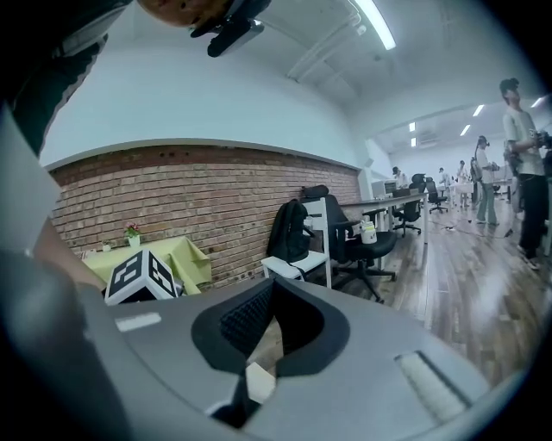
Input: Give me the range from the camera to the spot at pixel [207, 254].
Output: about 88.3 cm
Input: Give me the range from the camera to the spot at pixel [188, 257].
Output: about 77.7 cm
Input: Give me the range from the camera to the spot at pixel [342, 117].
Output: about 217.5 cm
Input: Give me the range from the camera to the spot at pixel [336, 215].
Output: about 129.0 cm
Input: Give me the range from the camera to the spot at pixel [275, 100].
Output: about 119.1 cm
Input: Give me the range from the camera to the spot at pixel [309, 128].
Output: about 147.1 cm
